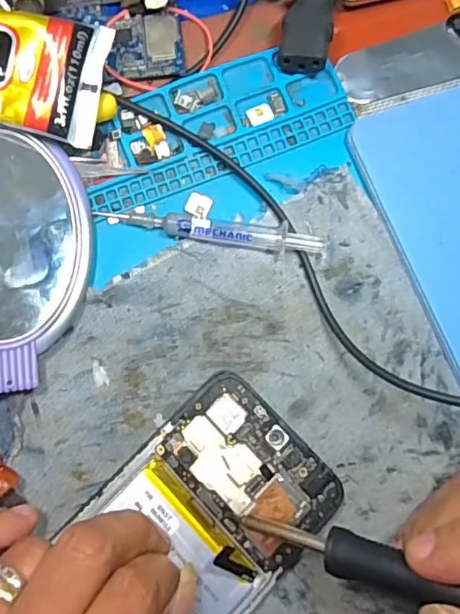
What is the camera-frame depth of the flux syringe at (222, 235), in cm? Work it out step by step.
Opposite edges: (92, 213), (324, 248)
True size across the view ≈ 10.9 cm
Size in the image = √((324 - 92)² + (248 - 213)²) = 235 px
Focal length ≈ 550 px
Distance = focal length · true size / size in the image = 550 · 10.9 / 235 = 25.5 cm
